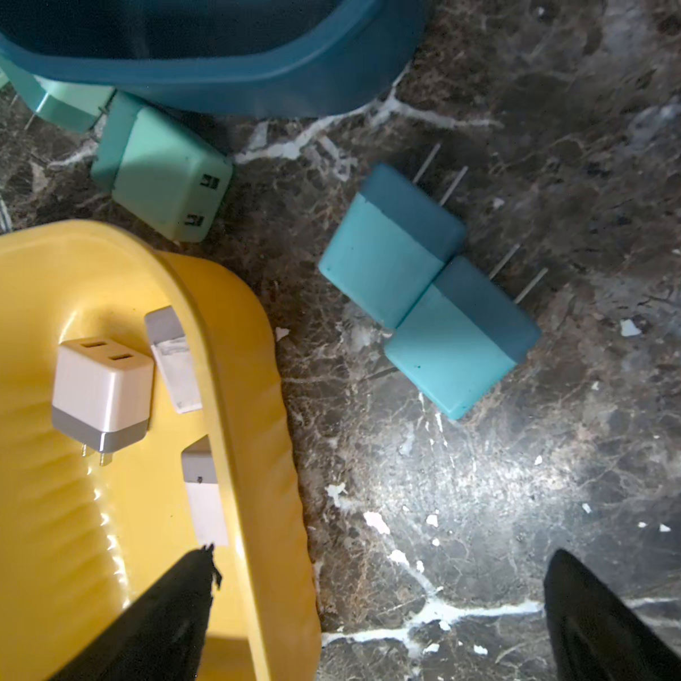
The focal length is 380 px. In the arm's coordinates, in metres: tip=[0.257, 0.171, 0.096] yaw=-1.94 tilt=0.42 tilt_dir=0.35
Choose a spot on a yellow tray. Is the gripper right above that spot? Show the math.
Yellow tray: pixel (64, 533)
Spot straight below the gripper: (429, 435)
Offset right in the picture ≈ -0.208 m
Offset up in the picture ≈ -0.071 m
Picture right, in the arm's axes = (cos(yaw), sin(yaw)) = (cos(-1.94), sin(-1.94)) = (-0.361, -0.933)
Picture up, in the arm's axes = (-sin(yaw), cos(yaw)) = (0.933, -0.361)
Move = offset right × picture right + offset up × picture up = -0.208 × (-0.361, -0.933) + (-0.071) × (0.933, -0.361) = (0.009, 0.220) m
Target = tip + move = (0.257, 0.171) + (0.009, 0.220) = (0.266, 0.391) m
Distance to move = √(0.009² + 0.220²) = 0.220 m
Lined up (within 0.02 m)? 0.220 ≥ 0.02, so no
